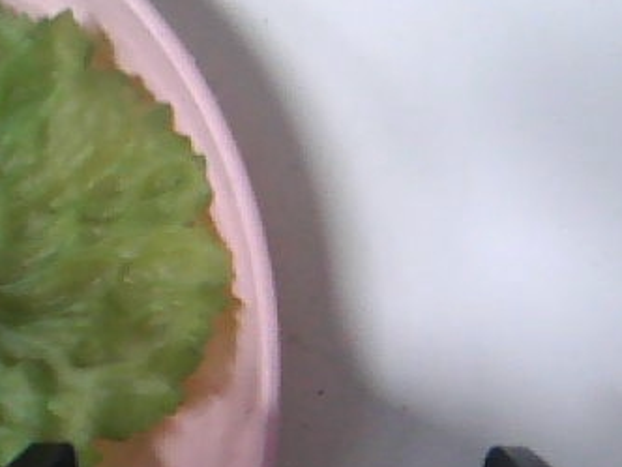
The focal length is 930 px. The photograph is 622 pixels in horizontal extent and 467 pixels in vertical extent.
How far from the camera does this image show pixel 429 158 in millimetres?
181

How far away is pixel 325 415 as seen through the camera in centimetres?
17.9

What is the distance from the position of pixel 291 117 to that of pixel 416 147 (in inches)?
1.05

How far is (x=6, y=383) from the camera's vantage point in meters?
0.164

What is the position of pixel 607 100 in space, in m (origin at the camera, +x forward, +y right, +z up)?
(0.174, 0.054, 0.024)

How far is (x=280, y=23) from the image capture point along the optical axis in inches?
7.64

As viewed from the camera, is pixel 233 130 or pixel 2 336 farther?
pixel 233 130

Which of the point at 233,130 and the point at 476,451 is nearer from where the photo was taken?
the point at 476,451

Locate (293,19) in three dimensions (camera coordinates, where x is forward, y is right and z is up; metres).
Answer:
(0.193, -0.004, 0.044)

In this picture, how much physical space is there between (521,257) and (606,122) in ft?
0.095

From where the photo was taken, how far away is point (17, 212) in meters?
0.176

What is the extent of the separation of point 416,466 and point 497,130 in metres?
0.065

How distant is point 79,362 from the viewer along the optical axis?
0.167 m

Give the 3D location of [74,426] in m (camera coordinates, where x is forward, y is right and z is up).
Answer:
(0.164, -0.042, -0.035)

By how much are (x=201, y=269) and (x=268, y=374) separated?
0.92 inches

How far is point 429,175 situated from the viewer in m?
0.181

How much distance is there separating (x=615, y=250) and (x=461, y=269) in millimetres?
27

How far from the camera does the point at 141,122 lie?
0.179 meters

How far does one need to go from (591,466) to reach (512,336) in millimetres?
26

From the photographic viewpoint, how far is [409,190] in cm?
18.1

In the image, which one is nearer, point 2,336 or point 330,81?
point 2,336
